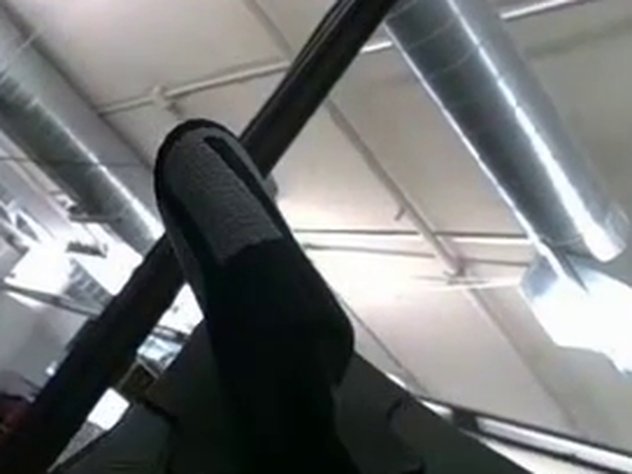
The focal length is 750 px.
depth at the point at x=537, y=94: 2.23 m
the point at x=537, y=275 z distance from camera: 2.72 m
depth offset the point at x=396, y=335 relative to the point at x=382, y=210: 0.74 m
the point at x=521, y=152 depth value: 2.29 m
the point at x=465, y=226 vs the point at x=628, y=219 nearer camera: the point at x=628, y=219
Distance (the point at x=537, y=275, the point at x=537, y=94): 0.73 m
